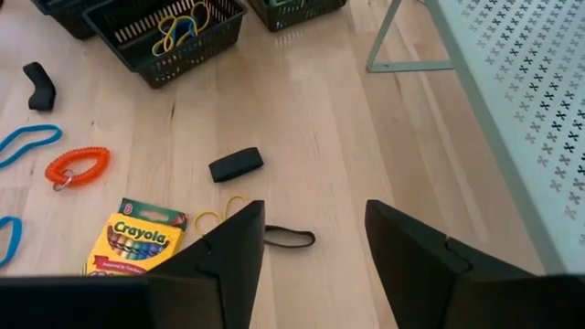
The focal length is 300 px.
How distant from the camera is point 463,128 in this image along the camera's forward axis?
0.373m

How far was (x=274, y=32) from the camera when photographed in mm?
417

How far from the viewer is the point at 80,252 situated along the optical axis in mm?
277

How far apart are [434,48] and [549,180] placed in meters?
0.315

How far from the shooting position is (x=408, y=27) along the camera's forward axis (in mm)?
444

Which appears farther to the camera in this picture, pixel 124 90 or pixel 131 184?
pixel 124 90

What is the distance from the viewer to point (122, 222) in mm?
282

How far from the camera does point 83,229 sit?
0.286 metres

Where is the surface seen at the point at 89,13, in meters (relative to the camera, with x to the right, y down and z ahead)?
(-0.228, -0.168, 0.332)

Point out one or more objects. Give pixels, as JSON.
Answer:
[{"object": "black band", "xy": [288, 239]}, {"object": "yellow rubber band", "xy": [219, 218]}]

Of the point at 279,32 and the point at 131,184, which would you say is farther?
the point at 279,32

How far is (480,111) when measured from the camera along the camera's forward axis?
20.2 cm

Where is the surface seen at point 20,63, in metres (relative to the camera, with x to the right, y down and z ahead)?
(-0.331, -0.121, 0.362)

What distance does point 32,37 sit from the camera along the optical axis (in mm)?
380

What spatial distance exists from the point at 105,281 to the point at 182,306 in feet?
0.042

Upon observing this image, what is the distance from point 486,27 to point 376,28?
231 mm

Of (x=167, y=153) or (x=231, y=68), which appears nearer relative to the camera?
(x=167, y=153)

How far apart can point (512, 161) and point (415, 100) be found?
0.726 feet
